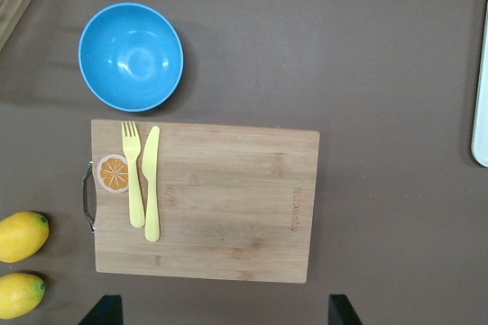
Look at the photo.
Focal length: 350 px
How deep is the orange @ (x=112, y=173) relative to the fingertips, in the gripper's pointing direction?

About 0.346 metres

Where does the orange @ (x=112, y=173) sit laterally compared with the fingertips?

Left by 0.188 metres

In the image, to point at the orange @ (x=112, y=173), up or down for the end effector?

Up

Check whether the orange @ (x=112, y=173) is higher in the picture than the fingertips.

Yes

